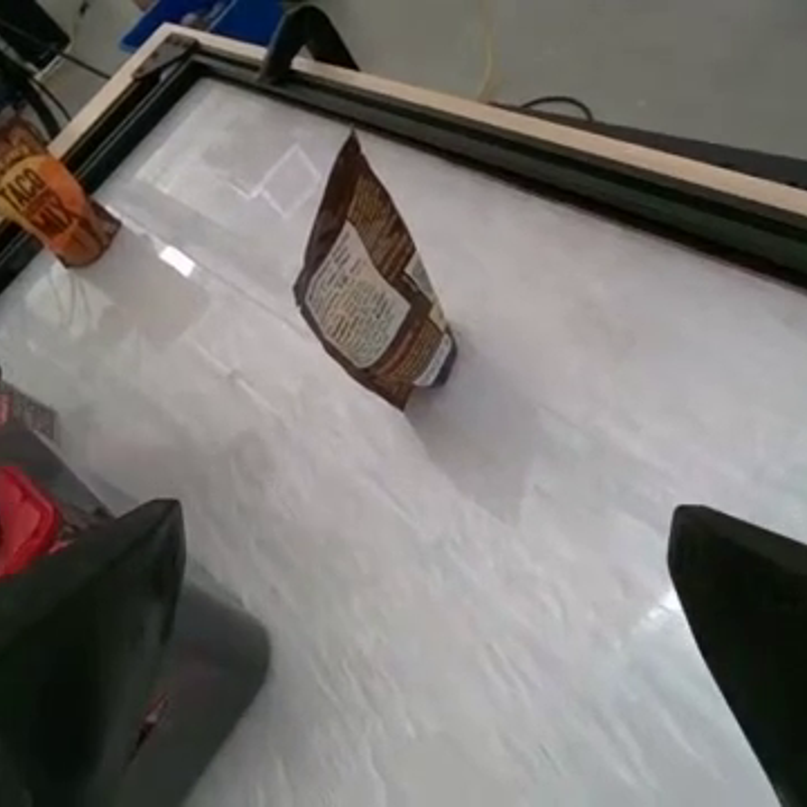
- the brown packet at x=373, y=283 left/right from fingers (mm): 7 left
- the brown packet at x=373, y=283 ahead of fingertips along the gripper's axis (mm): 228
